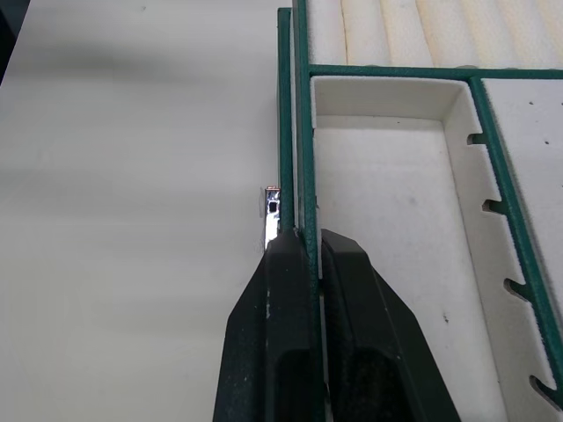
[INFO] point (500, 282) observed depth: 10.1 centimeters
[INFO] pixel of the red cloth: not visible
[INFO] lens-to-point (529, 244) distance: 9.5 centimeters
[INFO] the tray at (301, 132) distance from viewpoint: 10.5 centimeters
